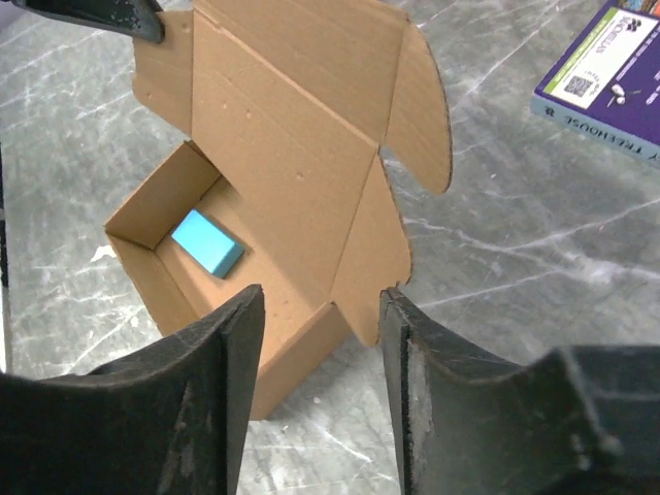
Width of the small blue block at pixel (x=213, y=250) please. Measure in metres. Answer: About 0.03 m
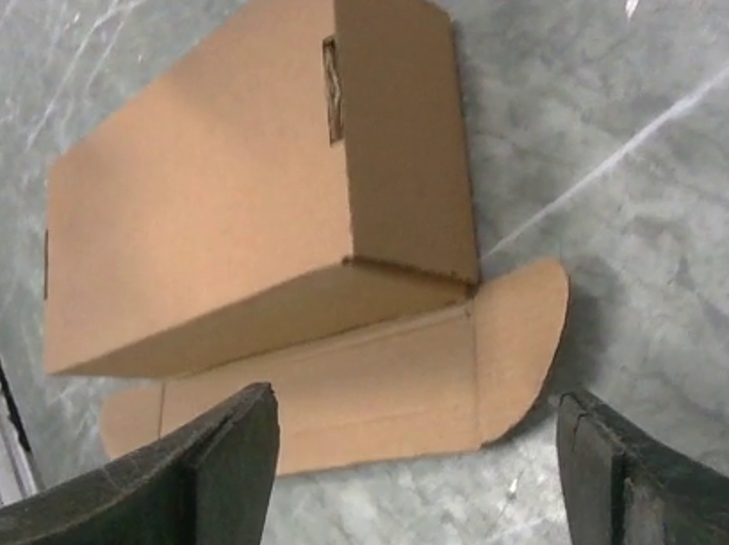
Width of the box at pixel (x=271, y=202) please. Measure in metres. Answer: About 0.10 m
